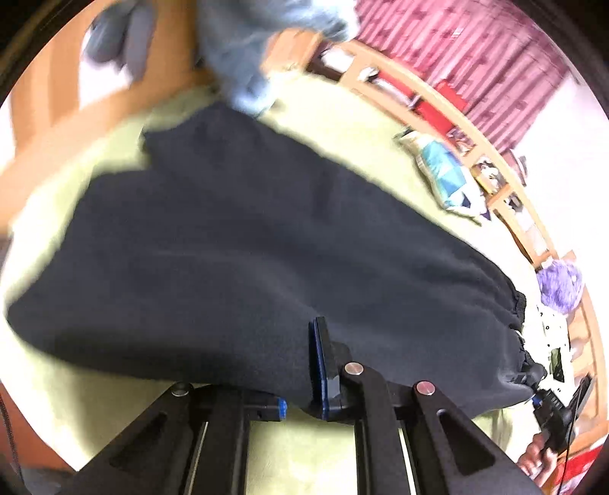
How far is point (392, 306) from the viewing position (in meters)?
0.221

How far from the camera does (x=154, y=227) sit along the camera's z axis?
0.502 feet

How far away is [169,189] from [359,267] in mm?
199

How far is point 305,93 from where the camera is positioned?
59.9 centimetres

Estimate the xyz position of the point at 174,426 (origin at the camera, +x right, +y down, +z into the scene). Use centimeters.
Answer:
(-3.6, 4.5, 4.7)

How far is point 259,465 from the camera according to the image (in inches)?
4.91

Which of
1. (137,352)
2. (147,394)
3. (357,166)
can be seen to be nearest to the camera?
(137,352)

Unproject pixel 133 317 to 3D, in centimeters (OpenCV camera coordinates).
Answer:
(-9.4, 2.9, 10.5)

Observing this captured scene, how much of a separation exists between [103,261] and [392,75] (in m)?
1.078

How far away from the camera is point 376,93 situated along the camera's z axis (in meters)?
0.760

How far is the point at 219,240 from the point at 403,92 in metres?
2.180

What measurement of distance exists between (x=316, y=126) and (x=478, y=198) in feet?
1.826

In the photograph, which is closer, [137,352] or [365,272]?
[137,352]

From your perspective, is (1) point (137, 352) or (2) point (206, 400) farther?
(1) point (137, 352)

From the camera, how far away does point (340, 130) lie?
51.3 cm

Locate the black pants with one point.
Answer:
(246, 259)

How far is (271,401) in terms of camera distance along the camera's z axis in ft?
0.220

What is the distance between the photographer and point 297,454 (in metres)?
0.140
